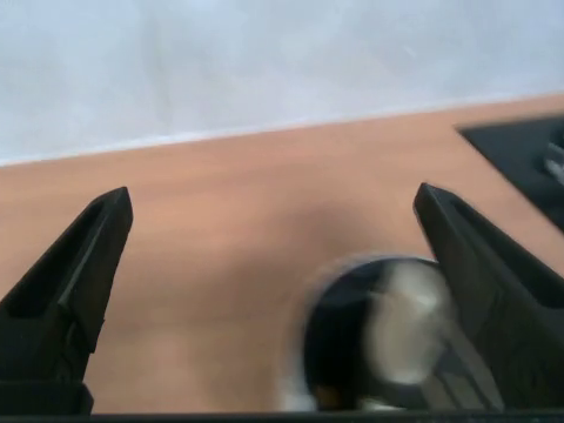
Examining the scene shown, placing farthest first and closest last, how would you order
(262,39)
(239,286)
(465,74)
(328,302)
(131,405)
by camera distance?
(465,74)
(262,39)
(239,286)
(131,405)
(328,302)

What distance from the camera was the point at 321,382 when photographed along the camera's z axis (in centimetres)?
19.9

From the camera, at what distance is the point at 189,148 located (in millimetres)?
616

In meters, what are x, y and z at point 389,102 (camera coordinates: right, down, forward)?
(0.194, -0.200, 0.722)

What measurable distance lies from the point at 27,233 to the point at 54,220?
0.04 metres

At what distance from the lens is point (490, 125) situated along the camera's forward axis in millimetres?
736

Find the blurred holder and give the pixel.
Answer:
(377, 341)

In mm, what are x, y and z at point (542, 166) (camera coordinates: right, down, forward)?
(423, -74, 660)

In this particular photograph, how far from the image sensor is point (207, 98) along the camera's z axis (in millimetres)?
601

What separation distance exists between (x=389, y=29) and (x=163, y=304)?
530mm

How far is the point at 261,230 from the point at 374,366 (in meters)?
0.32

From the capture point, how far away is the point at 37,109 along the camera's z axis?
52.6 cm

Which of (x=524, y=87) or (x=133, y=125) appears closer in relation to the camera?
(x=133, y=125)

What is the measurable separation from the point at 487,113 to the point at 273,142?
0.43 meters

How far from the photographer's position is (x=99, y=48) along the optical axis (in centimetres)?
49.7

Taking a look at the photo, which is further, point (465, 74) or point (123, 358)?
point (465, 74)

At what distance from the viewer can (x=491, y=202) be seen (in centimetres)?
59.1

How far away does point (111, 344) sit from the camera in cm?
37.8
